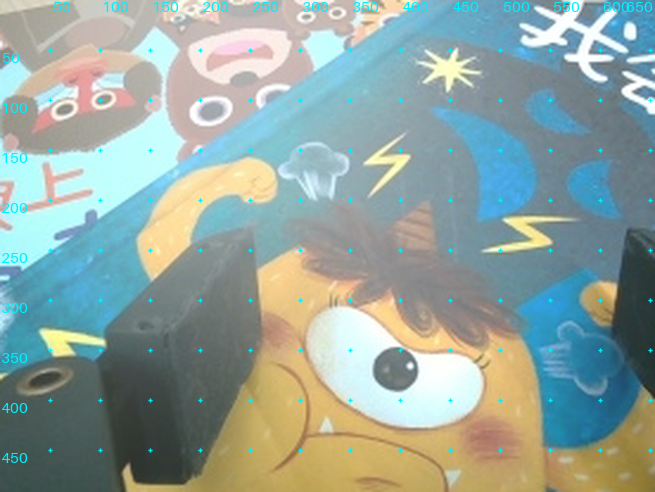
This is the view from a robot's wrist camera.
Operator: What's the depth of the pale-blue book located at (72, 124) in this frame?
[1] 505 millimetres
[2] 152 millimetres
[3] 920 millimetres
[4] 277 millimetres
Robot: 2
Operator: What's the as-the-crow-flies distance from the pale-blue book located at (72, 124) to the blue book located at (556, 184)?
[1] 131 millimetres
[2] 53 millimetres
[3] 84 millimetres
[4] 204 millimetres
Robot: 1
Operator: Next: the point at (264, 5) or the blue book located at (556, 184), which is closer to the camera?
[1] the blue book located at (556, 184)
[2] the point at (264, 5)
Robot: 1
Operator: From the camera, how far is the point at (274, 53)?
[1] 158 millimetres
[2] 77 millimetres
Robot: 1
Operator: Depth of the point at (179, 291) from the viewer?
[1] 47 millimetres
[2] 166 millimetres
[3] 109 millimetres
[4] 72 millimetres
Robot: 4
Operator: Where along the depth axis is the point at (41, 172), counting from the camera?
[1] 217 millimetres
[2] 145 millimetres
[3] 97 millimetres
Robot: 2
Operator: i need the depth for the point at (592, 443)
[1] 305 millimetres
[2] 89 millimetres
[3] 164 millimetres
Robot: 2
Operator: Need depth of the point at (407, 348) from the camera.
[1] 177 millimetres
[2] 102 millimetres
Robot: 2
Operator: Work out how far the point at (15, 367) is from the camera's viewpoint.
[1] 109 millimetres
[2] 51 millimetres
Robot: 1
